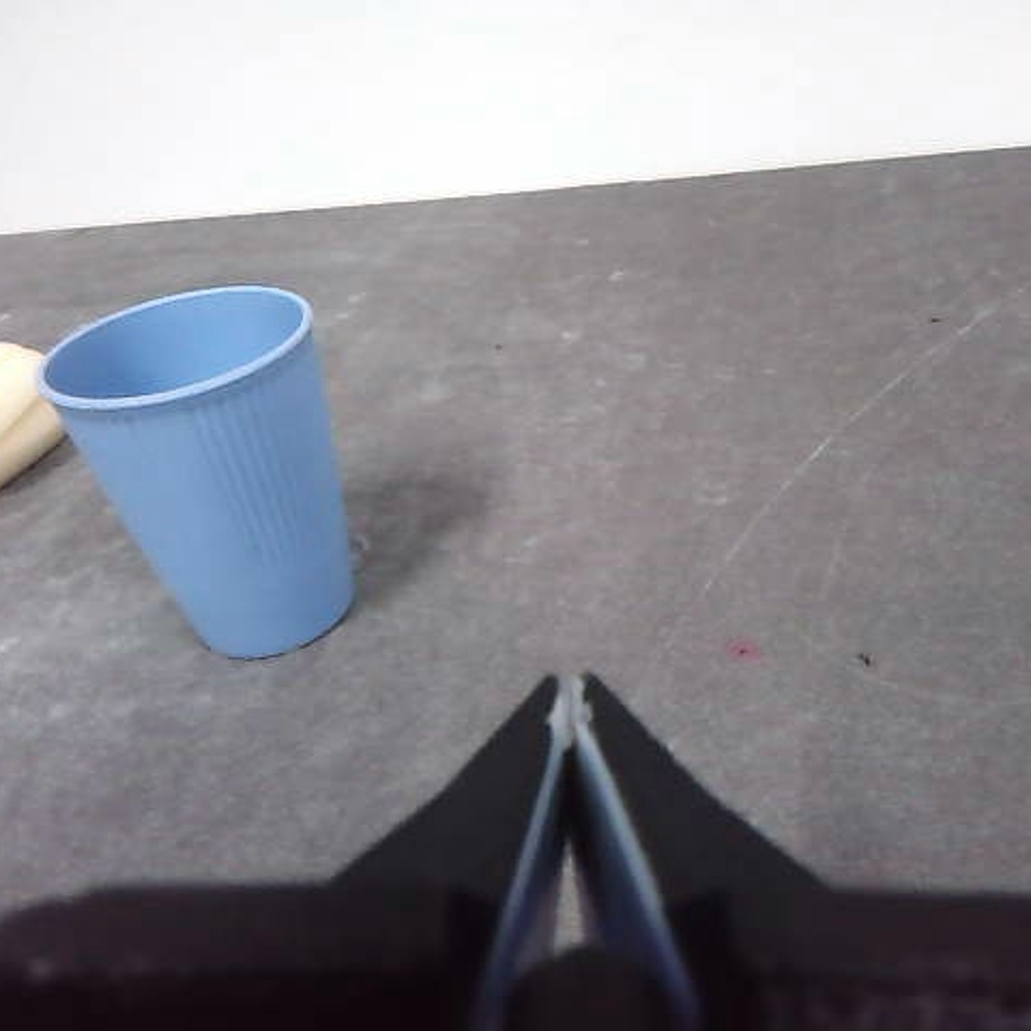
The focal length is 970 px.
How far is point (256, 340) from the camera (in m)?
0.312
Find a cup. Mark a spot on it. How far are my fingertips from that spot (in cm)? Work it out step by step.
Where the fingertips would meet: at (570, 699), depth ≈ 13.4 cm
Cup: at (190, 396), depth ≈ 24.9 cm
Forward = object depth - fingertip depth = 24.9 - 13.4 = 11.5 cm
Right of the fingertips ≈ -9.8 cm
Down from the fingertips ≈ -5.6 cm
Total distance = √(forward² + right² + down²) = √(11.5² + (-9.8)² + (-5.6)²) = 16.1 cm
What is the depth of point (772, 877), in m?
0.081
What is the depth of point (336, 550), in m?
0.325
